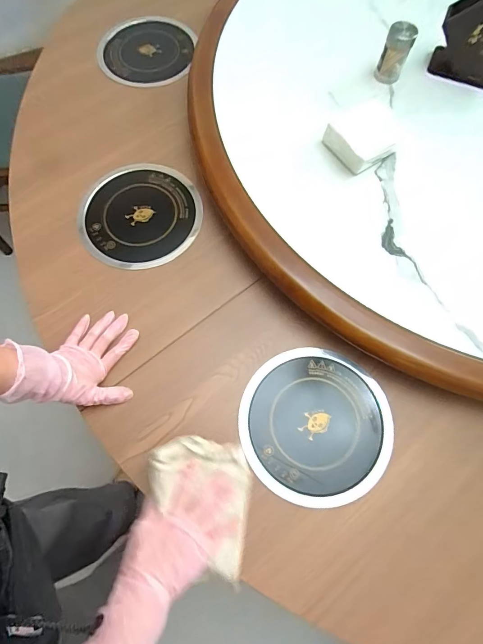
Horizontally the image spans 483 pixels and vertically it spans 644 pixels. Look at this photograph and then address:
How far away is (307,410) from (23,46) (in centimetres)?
199.2

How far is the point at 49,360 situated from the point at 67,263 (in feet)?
0.756

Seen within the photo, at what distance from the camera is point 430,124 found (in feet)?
1.974

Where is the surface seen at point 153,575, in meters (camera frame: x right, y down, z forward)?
(-0.102, 0.294, 0.410)

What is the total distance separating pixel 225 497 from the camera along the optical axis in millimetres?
478

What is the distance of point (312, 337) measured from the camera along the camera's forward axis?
560 mm

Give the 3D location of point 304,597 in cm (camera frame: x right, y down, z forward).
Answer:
(8.0, 35.2, 45.1)

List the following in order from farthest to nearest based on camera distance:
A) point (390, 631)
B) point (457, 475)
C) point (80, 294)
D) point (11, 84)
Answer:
point (11, 84)
point (80, 294)
point (457, 475)
point (390, 631)

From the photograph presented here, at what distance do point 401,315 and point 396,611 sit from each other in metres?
0.375

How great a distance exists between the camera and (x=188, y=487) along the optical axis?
0.472 metres

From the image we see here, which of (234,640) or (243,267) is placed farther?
(234,640)

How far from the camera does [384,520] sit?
18.88 inches

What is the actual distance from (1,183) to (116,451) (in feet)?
3.314

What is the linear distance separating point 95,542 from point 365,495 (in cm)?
74.7

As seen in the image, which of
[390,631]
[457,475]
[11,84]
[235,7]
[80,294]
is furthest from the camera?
[11,84]

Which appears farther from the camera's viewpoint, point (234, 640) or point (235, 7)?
point (234, 640)

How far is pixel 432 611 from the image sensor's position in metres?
0.445

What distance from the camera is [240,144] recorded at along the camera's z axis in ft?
2.203

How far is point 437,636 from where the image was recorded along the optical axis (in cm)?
43.4

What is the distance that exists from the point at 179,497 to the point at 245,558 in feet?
0.384

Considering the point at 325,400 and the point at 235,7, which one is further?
the point at 235,7

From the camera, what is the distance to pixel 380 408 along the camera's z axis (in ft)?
1.734

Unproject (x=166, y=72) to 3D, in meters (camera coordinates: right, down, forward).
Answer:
(-0.155, -0.518, 0.735)
